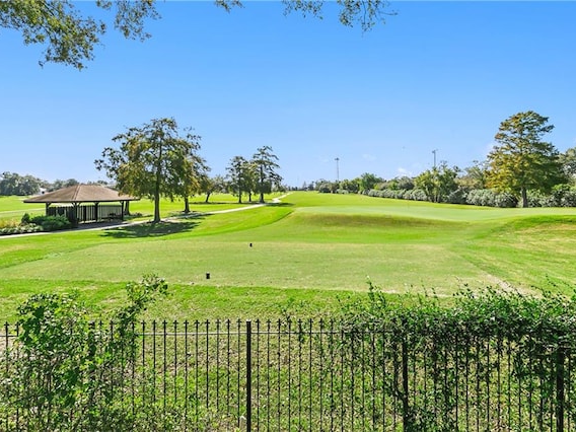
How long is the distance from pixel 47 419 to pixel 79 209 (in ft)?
120

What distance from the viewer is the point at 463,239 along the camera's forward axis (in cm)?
2030

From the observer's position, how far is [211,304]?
8336 mm

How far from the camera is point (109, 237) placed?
85.6 ft

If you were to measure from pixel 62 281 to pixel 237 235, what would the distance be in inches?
511

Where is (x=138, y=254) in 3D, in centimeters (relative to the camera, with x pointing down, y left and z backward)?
(165, 648, -1580)

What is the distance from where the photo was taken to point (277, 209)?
115 feet

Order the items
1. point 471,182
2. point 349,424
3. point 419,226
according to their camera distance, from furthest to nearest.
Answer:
point 471,182
point 419,226
point 349,424

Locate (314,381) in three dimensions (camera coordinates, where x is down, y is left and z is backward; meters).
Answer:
(2.53, -0.41, -5.57)

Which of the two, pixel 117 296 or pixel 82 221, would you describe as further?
pixel 82 221

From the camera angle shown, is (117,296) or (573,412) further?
(117,296)

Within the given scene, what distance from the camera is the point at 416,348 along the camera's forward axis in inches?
162

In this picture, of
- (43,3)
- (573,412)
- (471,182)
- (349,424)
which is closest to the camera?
(573,412)

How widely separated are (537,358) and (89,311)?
5.06 metres

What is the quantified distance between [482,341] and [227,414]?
322cm

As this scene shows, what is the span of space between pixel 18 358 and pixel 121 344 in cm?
108

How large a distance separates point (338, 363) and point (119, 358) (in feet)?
10.0

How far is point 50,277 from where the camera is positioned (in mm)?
11116

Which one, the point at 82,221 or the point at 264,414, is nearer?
the point at 264,414

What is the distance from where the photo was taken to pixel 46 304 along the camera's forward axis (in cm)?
379

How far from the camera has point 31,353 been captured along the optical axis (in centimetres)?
369

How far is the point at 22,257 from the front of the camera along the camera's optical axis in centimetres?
1620

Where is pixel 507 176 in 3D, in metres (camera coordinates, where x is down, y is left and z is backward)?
(-4.67, -26.26, -43.63)
